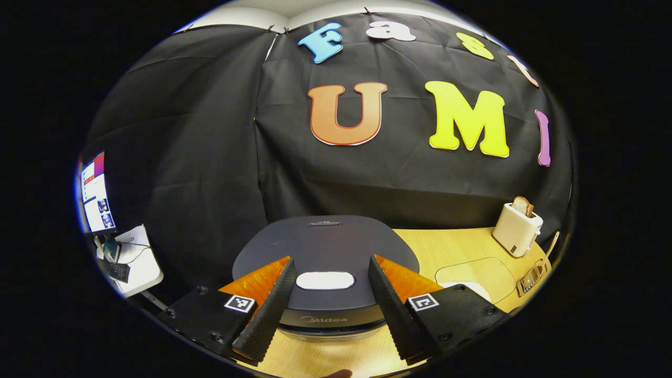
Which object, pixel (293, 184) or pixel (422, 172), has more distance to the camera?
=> pixel (293, 184)
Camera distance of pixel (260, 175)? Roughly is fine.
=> 74 cm
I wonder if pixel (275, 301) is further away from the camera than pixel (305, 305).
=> nope
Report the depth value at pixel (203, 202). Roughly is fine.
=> 55 cm
